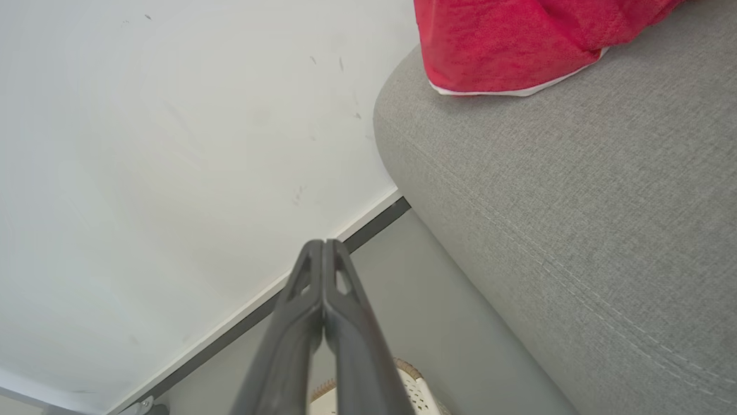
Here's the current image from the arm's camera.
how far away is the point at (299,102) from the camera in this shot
The z-distance from the camera to the point at (299,102) is 0.623 m.
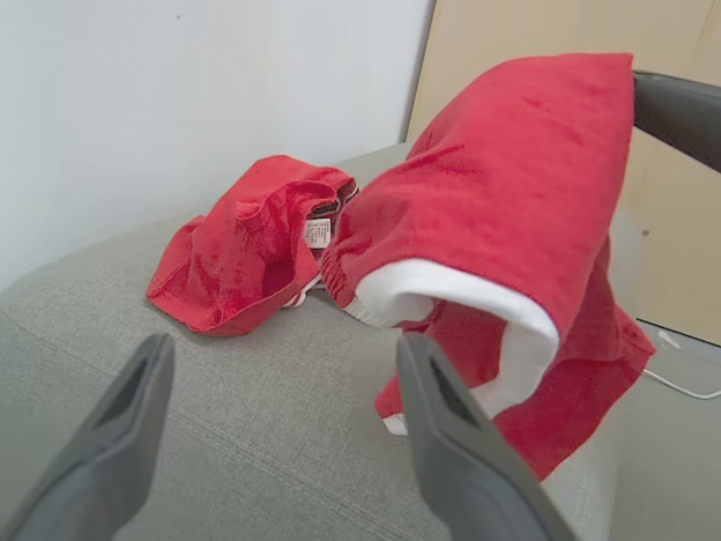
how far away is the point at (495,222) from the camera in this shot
The z-distance from the camera to the point at (495,222) is 0.197 m.
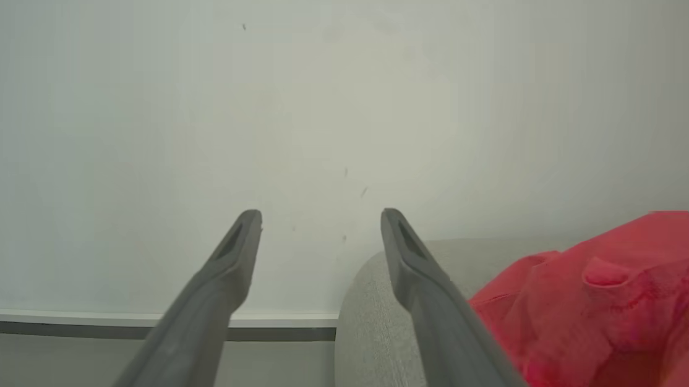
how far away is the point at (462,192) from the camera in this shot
The z-distance from the camera to the point at (462,192) is 0.520 m.
